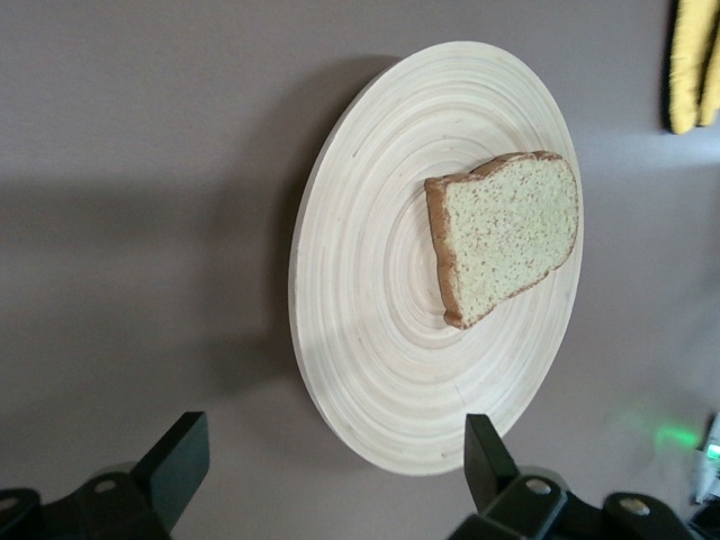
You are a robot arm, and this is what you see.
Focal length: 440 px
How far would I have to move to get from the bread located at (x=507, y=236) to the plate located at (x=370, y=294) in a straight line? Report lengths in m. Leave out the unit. 0.129
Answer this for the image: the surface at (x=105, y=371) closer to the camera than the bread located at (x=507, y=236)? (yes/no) Yes.
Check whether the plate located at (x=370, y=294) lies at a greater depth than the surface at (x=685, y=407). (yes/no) No.
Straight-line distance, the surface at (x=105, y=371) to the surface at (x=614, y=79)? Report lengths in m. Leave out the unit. 0.569
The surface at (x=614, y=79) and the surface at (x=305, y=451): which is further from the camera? surface at (x=614, y=79)
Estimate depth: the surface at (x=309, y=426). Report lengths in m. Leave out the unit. 0.299
